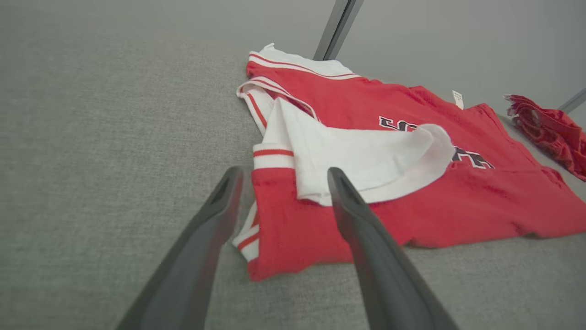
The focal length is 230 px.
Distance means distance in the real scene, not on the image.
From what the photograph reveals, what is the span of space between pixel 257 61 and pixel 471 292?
278 millimetres

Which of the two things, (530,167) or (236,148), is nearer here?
(236,148)

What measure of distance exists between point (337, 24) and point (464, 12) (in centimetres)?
35.3

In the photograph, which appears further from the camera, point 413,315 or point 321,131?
point 321,131

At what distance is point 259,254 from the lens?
111 mm

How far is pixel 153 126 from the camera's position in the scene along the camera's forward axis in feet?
0.51

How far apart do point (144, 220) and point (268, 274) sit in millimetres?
70

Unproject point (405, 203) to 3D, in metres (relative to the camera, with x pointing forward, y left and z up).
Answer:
(0.171, -0.086, -0.035)

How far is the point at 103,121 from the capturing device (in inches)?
5.79

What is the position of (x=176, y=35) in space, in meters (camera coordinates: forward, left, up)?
(0.268, 0.142, 0.149)

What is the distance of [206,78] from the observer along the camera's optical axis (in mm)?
217

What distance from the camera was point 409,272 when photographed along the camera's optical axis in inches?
2.33

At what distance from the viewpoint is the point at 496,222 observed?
0.19 meters

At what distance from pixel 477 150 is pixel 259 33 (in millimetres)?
525

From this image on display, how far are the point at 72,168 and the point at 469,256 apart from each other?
0.897ft

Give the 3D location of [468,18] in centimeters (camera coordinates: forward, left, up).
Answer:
(59.6, -48.6, 38.4)

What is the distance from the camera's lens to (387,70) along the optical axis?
0.70 meters

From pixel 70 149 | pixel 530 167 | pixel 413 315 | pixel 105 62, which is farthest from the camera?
pixel 530 167

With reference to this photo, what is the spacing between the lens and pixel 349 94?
0.875ft

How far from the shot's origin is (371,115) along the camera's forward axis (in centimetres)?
24.9

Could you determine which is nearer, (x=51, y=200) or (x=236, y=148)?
(x=51, y=200)

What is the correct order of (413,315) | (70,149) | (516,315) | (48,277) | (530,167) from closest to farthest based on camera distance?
(413,315)
(48,277)
(70,149)
(516,315)
(530,167)

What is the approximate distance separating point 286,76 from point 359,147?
0.12m
